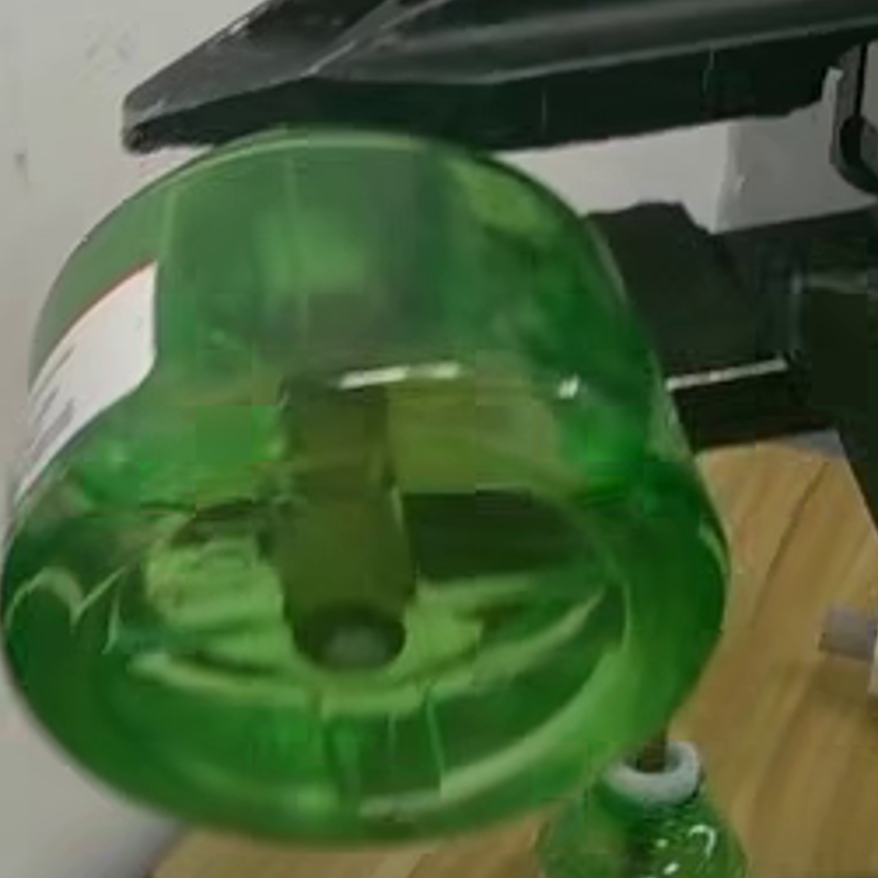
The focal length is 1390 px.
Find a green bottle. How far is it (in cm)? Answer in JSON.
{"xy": [365, 557], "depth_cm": 8.3}
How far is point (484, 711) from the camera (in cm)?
9.2
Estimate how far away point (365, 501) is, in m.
0.081
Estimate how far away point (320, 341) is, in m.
0.081
